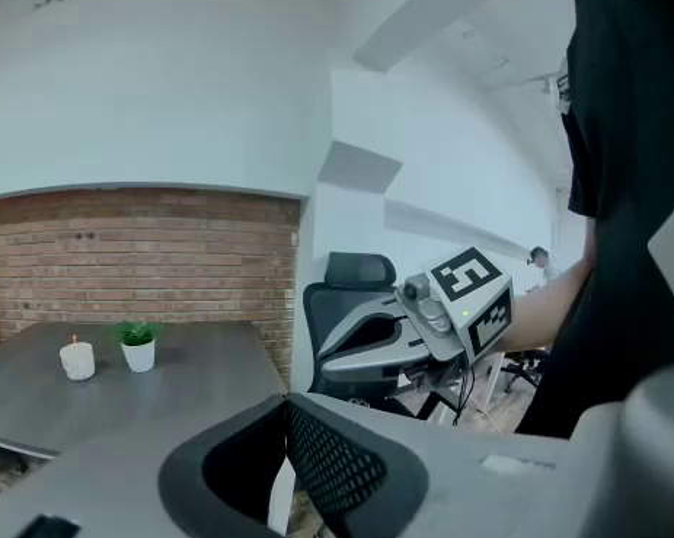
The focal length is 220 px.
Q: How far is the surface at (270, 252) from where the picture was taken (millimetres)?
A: 1100 millimetres.
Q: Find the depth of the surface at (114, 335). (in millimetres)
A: 611 millimetres.
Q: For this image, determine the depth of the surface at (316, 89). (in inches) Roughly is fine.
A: 37 inches.
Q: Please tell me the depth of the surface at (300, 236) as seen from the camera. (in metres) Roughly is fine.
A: 1.14 metres.
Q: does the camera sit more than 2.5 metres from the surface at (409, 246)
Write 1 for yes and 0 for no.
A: 0
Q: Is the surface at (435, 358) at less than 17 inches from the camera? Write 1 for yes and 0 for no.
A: 1
